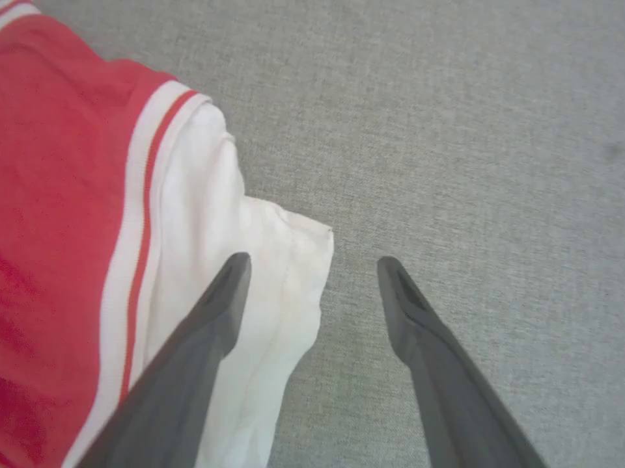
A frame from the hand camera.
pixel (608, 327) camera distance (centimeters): 15.5
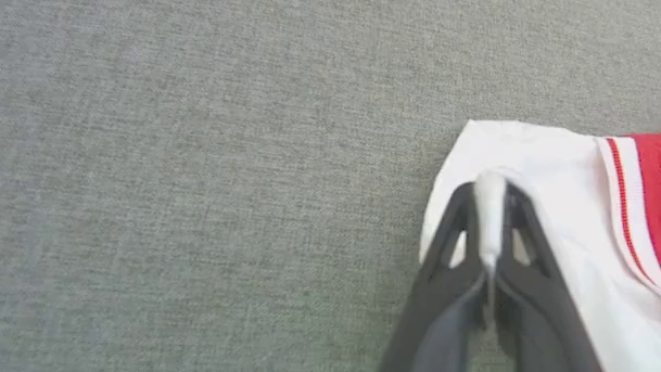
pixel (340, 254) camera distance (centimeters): 16.2
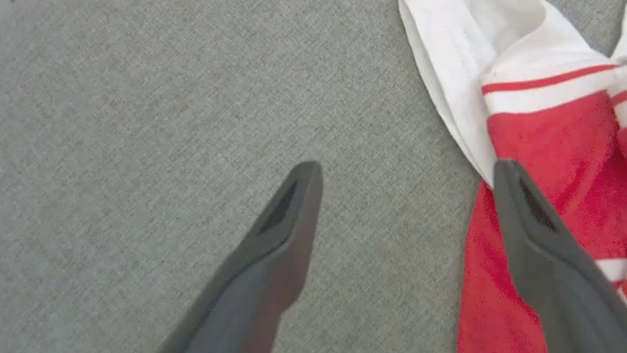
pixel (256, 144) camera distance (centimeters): 19.6
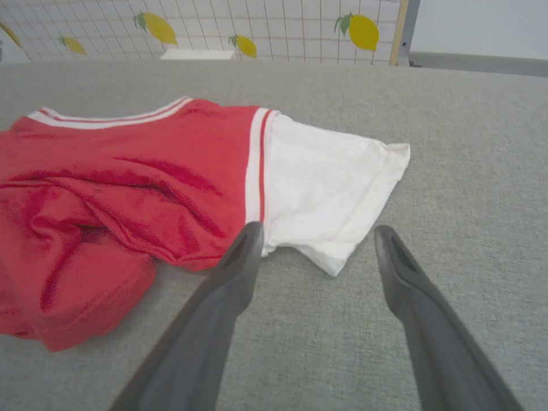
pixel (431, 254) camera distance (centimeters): 16.5
